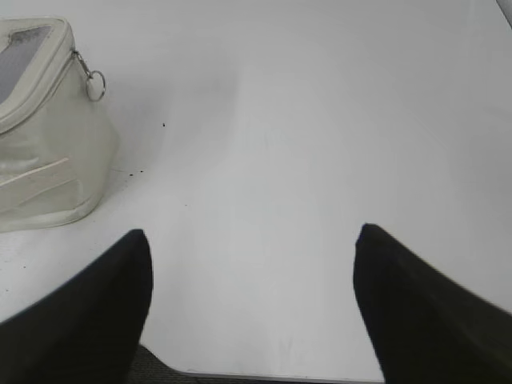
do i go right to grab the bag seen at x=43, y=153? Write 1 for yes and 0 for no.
0
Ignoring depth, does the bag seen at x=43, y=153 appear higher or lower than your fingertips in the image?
higher
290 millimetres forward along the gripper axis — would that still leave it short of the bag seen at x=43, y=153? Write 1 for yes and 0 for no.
0
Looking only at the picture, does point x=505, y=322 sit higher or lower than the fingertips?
lower
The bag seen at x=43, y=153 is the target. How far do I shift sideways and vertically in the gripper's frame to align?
left by 164 millimetres / down by 40 millimetres
